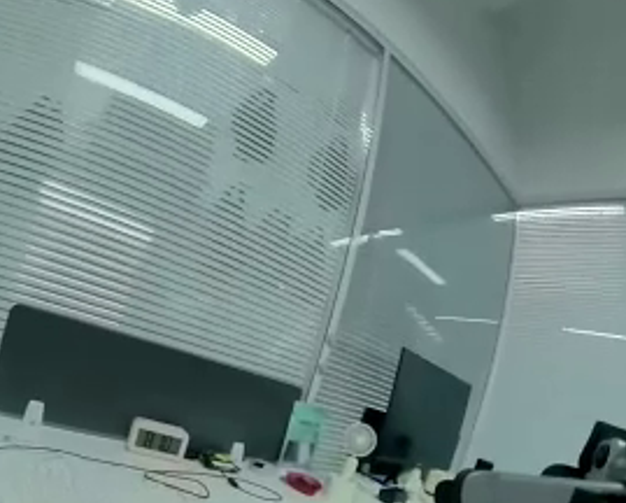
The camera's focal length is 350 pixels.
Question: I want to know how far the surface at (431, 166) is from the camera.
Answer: 65.1 in

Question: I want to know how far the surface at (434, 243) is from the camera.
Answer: 62.8 in

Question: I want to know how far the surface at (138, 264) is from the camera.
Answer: 30.8 in

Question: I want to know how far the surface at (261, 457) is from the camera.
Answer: 34.0 in

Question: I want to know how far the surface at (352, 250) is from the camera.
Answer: 47.6 in

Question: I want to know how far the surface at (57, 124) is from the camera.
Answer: 27.5 in

